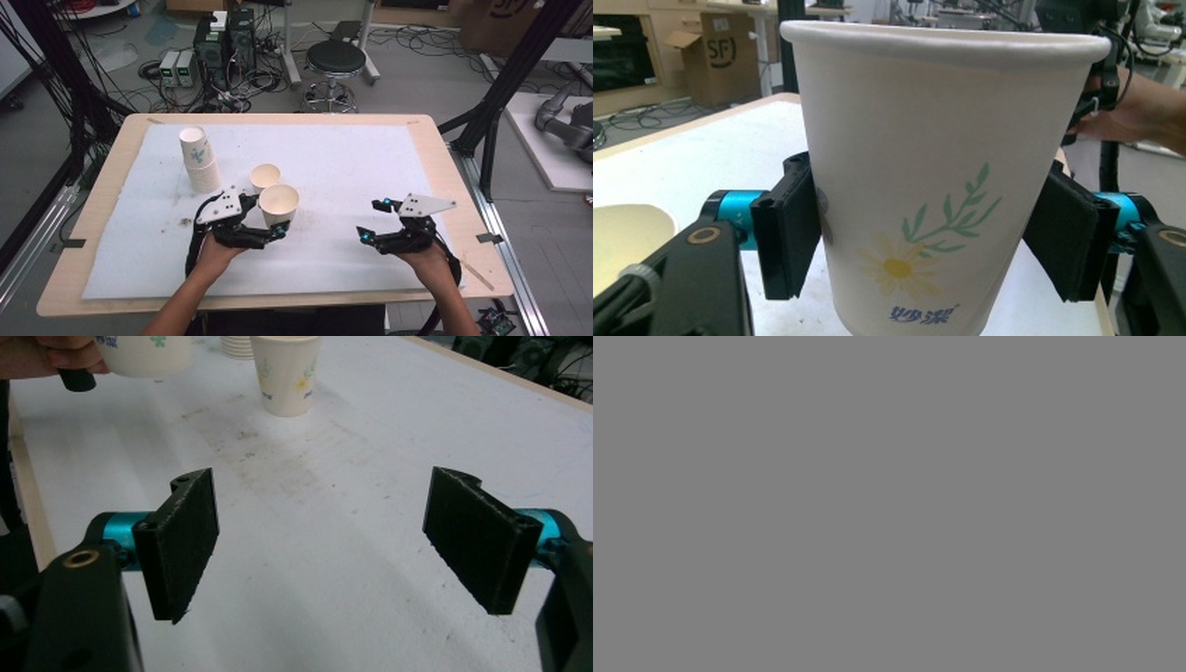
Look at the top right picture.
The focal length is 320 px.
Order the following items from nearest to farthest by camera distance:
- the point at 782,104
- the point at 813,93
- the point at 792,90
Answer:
the point at 813,93 < the point at 782,104 < the point at 792,90

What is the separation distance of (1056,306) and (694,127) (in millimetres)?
489

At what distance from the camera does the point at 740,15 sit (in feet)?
7.587

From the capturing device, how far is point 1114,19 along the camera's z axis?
225mm

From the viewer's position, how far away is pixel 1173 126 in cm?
27.6

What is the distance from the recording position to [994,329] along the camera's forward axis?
202 millimetres

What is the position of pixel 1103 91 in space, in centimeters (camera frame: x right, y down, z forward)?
(14.7, -5.2, 21.4)

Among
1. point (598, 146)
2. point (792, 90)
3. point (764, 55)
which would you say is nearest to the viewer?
point (598, 146)

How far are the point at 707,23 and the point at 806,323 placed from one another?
2522 mm

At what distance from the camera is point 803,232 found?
84mm

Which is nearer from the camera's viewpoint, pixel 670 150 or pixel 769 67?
pixel 670 150

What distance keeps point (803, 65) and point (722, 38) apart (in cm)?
264.8

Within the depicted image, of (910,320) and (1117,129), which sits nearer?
(910,320)

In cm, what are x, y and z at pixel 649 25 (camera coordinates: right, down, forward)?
(-171.1, -101.8, 224.1)

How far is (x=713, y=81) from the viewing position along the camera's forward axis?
90.36 inches

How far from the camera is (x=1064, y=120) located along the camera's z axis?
0.064m

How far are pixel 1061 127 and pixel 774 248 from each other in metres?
0.070

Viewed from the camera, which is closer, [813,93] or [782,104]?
[813,93]

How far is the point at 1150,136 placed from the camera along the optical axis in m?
0.287

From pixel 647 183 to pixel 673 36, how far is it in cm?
249.2

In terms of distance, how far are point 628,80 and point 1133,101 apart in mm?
2949

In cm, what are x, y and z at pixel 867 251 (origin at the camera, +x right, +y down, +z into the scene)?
(-0.5, 2.0, 7.6)

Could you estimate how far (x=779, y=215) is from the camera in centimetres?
7.3
